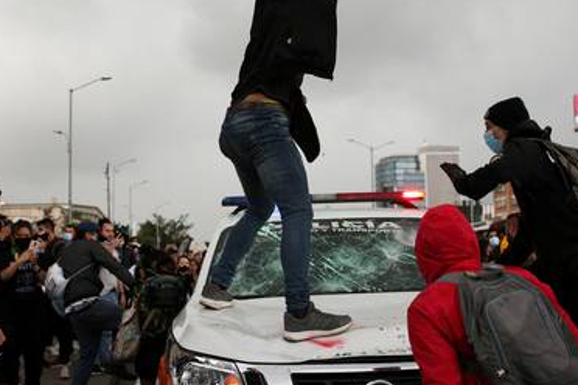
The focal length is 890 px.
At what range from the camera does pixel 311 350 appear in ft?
11.8

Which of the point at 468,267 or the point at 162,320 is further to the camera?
the point at 162,320

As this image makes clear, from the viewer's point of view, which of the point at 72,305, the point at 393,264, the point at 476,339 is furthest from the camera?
the point at 72,305

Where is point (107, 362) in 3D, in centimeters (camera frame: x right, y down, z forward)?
(-139, 131, 681)

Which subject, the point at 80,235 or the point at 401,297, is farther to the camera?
the point at 80,235

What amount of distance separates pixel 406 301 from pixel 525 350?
1854 millimetres

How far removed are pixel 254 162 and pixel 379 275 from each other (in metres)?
1.13

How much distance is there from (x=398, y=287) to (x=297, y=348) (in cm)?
134

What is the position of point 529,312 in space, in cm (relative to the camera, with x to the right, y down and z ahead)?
(73, 37, 272)

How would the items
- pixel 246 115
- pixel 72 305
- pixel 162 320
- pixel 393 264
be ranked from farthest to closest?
pixel 72 305 → pixel 162 320 → pixel 393 264 → pixel 246 115

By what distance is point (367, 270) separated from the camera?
501 centimetres

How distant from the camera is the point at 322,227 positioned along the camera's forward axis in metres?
5.30

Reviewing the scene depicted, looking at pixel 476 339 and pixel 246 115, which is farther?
pixel 246 115

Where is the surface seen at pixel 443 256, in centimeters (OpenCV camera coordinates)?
(51, 21, 294)

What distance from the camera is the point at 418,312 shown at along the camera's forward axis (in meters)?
2.78

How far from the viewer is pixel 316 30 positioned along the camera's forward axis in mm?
4161

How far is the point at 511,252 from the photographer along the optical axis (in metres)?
4.55

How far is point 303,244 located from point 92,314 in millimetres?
5025

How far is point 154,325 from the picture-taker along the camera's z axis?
235 inches

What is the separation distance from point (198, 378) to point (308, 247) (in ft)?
2.84

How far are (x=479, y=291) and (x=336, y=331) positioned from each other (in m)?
1.15

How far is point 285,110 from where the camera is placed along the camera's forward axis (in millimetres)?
4313

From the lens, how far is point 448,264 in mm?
2931
